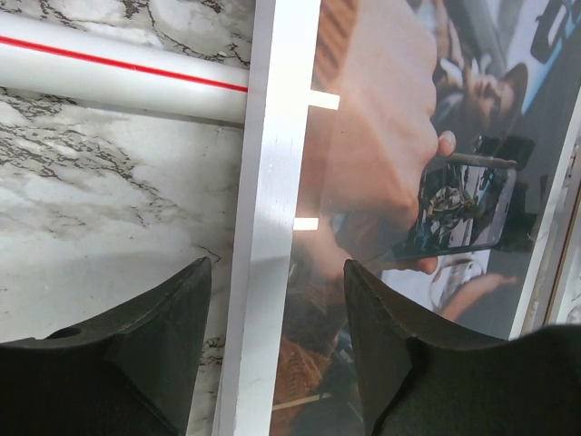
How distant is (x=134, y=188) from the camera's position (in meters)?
0.167

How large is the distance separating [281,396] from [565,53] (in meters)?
0.322

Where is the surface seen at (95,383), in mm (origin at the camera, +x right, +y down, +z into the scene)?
(-35, 28, 62)

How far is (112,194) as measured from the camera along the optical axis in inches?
6.39

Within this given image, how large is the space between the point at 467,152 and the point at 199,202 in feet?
0.591

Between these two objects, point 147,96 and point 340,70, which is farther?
point 340,70

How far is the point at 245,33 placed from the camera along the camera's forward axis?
184 mm

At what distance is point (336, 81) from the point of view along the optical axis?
0.177m

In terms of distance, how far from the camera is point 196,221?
0.183 meters

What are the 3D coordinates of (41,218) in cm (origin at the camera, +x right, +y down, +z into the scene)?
(-10.7, -0.2, 15.0)

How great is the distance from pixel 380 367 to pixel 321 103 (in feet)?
0.426

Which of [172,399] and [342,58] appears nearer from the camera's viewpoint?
[172,399]

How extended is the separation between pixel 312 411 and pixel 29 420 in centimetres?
19.6

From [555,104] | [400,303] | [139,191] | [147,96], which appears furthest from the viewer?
[555,104]

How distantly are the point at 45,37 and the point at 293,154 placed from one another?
0.102m

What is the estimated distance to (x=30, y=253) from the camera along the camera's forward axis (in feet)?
0.490

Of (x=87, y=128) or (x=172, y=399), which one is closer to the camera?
(x=172, y=399)

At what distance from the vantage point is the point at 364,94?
0.188 m

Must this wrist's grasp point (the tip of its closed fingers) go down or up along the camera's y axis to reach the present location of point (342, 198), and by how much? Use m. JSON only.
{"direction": "up", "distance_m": 0.032}

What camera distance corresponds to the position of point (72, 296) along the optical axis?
15.9cm

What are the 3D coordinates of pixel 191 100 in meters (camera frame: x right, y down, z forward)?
(-0.044, -0.053, 0.153)

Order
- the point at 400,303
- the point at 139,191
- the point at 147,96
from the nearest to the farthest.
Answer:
the point at 400,303, the point at 147,96, the point at 139,191

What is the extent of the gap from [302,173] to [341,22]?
0.075 metres

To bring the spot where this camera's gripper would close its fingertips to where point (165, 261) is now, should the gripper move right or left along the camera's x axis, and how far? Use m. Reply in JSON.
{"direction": "left", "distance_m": 0.057}

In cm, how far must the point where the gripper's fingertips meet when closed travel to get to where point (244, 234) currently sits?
2.7

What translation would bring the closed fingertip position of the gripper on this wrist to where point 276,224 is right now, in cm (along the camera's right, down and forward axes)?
(-0.1, -1.8, 1.8)

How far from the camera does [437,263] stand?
25.0 centimetres
